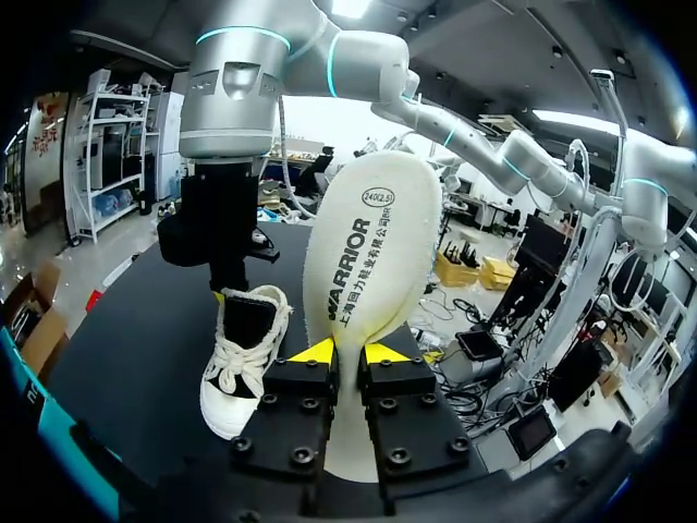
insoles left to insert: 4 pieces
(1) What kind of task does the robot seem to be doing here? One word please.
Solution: Assembly
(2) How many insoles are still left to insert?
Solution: 4 pieces
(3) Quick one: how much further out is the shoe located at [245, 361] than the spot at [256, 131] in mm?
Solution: About 56 millimetres
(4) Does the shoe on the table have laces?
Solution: Yes, it has white laces.
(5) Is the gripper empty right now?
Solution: No, it's holding an insole.
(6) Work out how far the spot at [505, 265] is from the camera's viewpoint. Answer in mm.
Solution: About 2614 millimetres
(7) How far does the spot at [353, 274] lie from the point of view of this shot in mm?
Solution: About 113 millimetres
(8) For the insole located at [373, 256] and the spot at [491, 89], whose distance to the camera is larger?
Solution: The spot at [491, 89]
